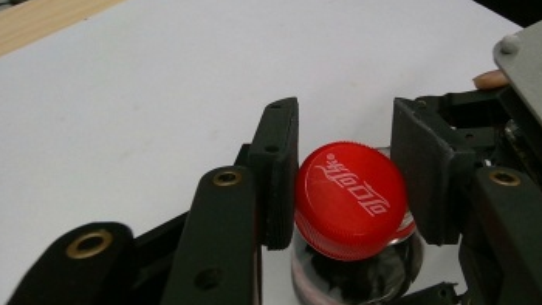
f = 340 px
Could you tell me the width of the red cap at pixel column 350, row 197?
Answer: 27 millimetres, roughly.
